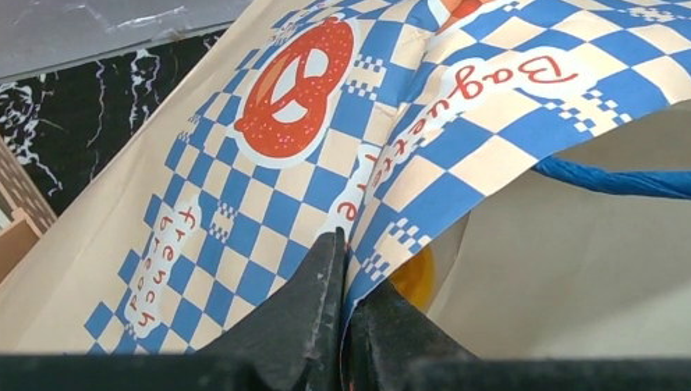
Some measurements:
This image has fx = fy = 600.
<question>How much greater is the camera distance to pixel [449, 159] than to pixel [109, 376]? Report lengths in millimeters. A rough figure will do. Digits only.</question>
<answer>83</answer>
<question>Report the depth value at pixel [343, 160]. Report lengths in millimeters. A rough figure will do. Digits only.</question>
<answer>156</answer>
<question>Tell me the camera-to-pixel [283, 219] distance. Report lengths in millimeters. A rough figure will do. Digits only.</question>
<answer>163</answer>
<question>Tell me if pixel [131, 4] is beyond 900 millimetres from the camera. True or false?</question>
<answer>False</answer>
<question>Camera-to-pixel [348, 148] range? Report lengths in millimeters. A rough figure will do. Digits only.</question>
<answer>156</answer>
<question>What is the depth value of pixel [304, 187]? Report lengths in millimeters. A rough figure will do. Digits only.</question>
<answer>161</answer>
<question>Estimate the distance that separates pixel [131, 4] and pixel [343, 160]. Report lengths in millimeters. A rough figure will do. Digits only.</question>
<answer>414</answer>
